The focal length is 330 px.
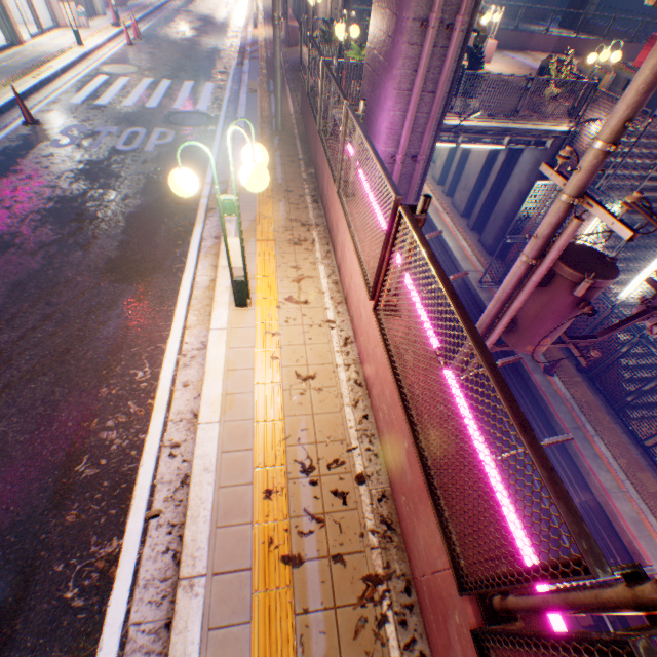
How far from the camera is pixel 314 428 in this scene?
146 inches

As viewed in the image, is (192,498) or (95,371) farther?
(95,371)

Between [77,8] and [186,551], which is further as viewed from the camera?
[77,8]

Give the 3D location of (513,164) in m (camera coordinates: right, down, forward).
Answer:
(8.73, -7.71, 15.47)

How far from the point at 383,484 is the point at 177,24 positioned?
28.3 meters

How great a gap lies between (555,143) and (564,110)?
1.13 meters

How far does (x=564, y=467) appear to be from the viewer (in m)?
10.6

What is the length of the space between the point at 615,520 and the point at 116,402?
1265 cm

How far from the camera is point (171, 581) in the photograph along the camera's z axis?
2871mm

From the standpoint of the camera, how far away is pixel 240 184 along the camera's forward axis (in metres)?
7.26

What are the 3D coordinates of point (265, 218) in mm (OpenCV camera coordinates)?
(-1239, -2165, 6445)

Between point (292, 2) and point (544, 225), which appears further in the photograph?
point (292, 2)

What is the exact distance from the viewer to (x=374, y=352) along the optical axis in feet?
12.1

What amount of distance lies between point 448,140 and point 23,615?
1573cm

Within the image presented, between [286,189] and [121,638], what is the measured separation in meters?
7.30

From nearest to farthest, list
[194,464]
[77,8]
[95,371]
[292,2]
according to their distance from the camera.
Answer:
1. [194,464]
2. [95,371]
3. [77,8]
4. [292,2]

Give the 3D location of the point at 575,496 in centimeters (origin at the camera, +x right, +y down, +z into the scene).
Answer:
(766, 521, 1020)

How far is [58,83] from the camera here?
36.4 feet

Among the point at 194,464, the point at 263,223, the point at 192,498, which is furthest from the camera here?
the point at 263,223

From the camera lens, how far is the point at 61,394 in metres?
3.92

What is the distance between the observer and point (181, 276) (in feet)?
17.9

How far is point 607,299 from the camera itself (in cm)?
1134

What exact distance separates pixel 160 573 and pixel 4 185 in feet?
27.1
